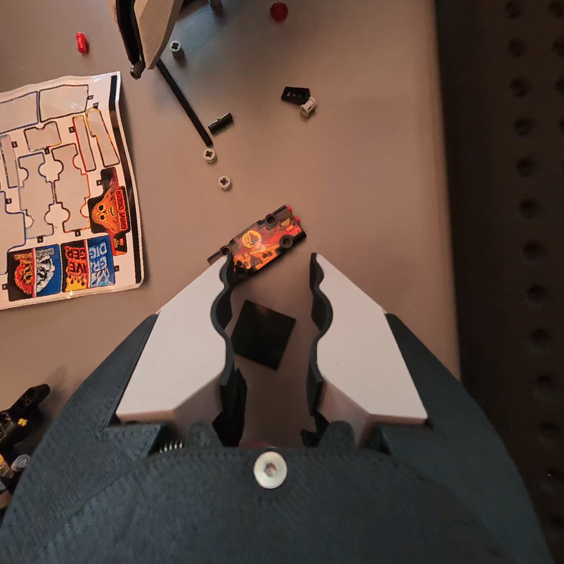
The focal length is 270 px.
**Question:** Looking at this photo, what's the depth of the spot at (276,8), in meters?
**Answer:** Approximately 0.169 meters.

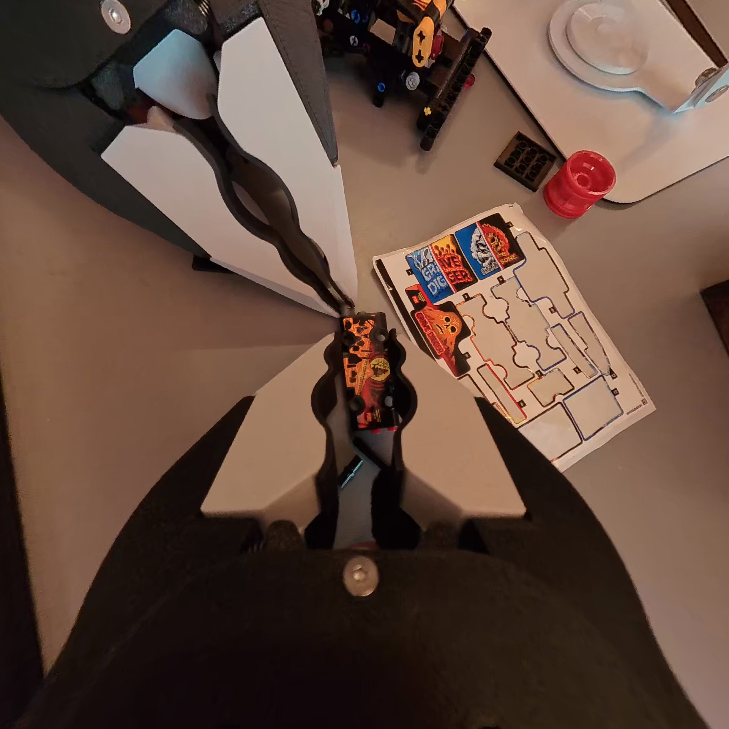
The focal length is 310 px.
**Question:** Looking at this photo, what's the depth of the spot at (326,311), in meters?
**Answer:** Approximately 0.153 meters.

